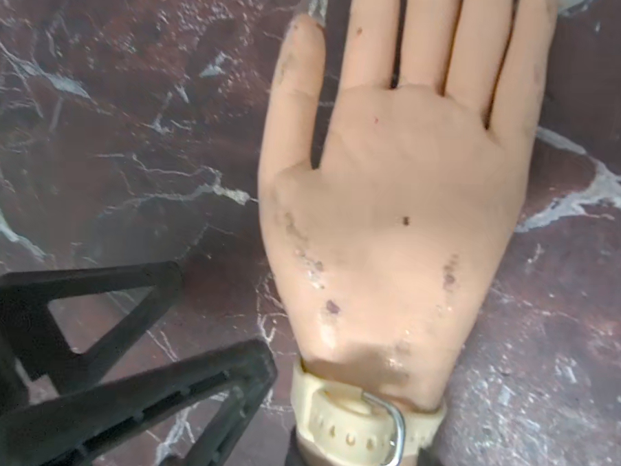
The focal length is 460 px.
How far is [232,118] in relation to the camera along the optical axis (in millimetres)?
215

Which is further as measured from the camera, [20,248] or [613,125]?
[20,248]

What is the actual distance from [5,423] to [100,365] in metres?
0.118

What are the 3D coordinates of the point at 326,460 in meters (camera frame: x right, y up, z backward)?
(0.005, -0.068, -0.153)

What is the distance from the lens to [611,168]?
0.154 meters

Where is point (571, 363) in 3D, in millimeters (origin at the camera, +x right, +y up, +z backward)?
(91, -42, -168)

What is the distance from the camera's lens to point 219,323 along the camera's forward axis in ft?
0.770

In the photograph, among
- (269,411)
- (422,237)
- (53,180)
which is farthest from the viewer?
(53,180)

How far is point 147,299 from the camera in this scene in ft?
0.760

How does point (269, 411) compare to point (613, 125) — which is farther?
point (269, 411)

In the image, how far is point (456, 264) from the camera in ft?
0.477

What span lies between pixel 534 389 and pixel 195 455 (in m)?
0.122

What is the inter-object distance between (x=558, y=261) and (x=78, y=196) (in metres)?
0.247

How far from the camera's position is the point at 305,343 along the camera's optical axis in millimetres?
158

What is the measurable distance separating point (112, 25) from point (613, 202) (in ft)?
0.786

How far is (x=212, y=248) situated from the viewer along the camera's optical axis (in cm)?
23.0

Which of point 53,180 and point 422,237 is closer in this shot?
point 422,237

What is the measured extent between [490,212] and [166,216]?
162mm

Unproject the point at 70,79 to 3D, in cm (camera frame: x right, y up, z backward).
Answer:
(-13.8, 8.2, -25.8)

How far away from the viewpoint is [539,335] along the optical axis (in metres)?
0.171

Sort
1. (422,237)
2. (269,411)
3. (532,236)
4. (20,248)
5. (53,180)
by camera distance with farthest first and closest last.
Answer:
(20,248), (53,180), (269,411), (532,236), (422,237)

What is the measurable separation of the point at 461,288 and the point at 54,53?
25.3 centimetres

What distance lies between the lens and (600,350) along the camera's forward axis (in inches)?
6.45
